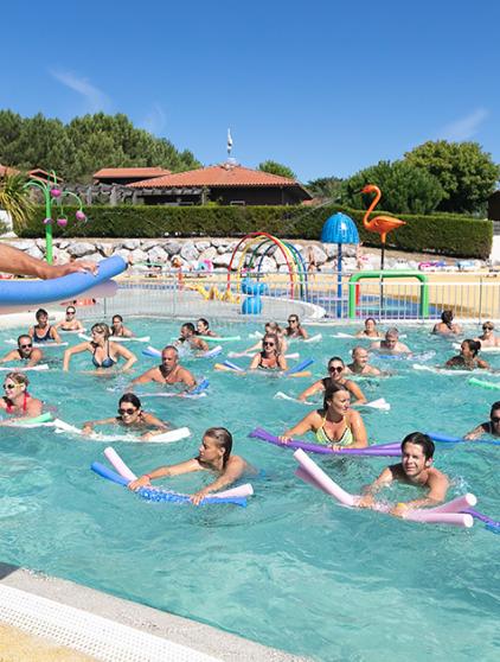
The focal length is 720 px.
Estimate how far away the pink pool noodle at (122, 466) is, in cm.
624.2
